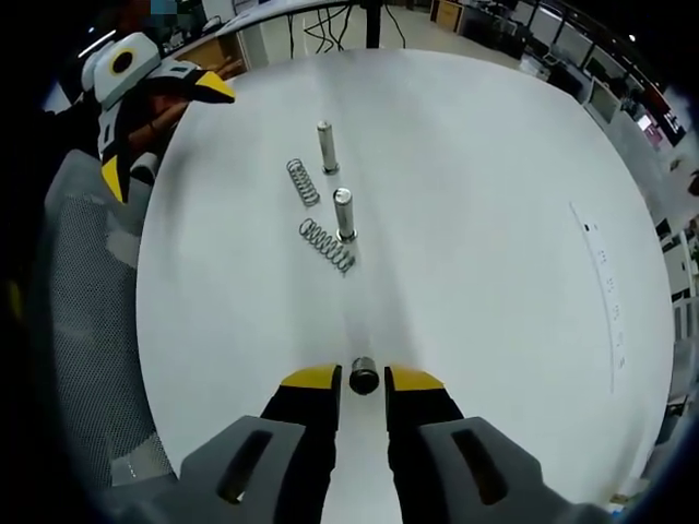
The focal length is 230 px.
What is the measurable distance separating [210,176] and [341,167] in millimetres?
159

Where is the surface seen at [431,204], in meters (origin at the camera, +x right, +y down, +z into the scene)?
(0.068, -0.058, 0.202)

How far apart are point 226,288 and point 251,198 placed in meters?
0.092

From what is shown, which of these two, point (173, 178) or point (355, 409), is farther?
point (173, 178)

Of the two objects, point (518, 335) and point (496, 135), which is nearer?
point (518, 335)

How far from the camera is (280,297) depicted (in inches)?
6.97

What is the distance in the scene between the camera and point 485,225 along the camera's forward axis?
196 mm

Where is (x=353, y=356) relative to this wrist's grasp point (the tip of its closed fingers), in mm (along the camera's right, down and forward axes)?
(-8, 5, 38)

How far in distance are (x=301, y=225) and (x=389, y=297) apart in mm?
96

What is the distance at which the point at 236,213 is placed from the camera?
201mm

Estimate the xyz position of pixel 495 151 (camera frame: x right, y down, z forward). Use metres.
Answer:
(0.174, -0.147, 0.229)

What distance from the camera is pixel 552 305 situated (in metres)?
0.172

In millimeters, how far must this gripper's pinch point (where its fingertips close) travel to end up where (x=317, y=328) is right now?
59

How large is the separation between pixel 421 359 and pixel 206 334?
0.596ft

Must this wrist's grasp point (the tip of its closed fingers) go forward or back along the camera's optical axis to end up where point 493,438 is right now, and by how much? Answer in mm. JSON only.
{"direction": "back", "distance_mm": 83}

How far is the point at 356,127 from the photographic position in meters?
0.235

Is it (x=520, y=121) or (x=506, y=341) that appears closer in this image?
(x=506, y=341)

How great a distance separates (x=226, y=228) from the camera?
0.645 ft

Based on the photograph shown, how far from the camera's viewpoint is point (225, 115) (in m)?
0.259

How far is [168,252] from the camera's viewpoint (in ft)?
0.625

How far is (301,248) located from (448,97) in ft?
1.032

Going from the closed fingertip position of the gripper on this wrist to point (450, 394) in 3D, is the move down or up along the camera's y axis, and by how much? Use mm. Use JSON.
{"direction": "down", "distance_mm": 40}

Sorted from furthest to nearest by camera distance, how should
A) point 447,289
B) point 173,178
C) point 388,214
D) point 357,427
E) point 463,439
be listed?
point 173,178
point 388,214
point 447,289
point 357,427
point 463,439

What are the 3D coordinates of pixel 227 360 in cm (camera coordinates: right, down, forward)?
(-10.9, 7.9, 16.0)

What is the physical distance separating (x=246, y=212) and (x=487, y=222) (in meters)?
0.235

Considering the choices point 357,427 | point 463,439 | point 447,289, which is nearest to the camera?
point 463,439

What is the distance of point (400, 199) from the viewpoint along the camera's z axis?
203 mm
